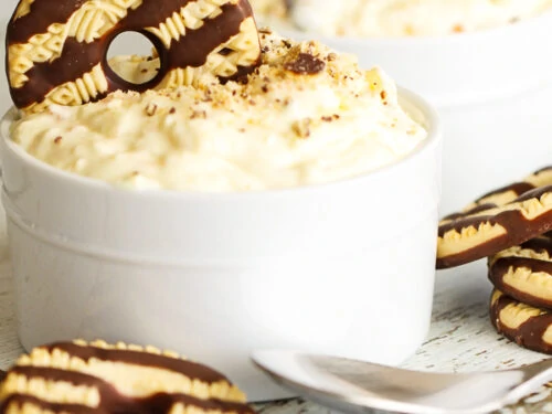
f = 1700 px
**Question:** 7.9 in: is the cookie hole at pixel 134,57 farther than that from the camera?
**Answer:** yes

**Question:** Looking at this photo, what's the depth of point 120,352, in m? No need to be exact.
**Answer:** 0.33

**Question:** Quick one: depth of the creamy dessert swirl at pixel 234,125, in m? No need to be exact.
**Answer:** 0.35

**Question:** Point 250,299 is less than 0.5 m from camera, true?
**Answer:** yes

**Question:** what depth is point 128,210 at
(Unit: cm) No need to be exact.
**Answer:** 34

